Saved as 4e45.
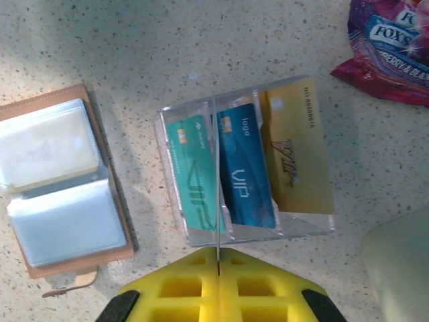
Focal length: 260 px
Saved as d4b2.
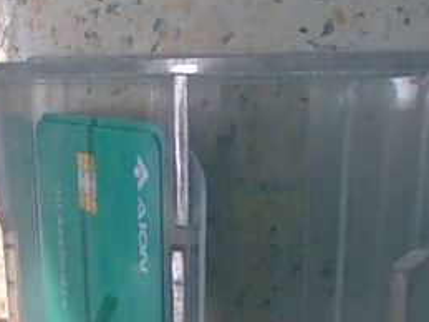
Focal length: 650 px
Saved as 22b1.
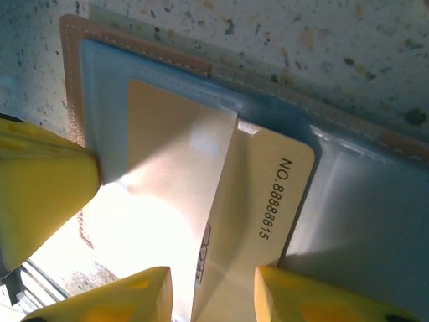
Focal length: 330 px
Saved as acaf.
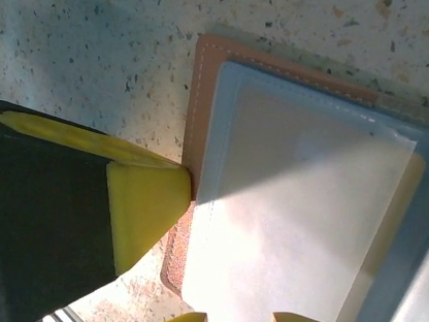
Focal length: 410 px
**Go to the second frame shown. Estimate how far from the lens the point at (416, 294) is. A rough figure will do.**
Approximately 137 mm.

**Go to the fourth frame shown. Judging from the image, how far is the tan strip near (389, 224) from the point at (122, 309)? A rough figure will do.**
Approximately 158 mm.

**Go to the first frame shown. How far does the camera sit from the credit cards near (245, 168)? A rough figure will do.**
Approximately 184 mm.

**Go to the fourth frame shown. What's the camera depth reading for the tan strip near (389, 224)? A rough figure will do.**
Approximately 97 mm.

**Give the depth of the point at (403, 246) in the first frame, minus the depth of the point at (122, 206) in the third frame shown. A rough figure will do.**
101 mm.

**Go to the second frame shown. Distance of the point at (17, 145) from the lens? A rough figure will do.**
Approximately 152 mm.

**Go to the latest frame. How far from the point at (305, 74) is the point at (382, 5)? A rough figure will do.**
Approximately 26 mm.

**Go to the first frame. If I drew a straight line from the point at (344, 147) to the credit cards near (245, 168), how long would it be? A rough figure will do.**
Approximately 100 mm.

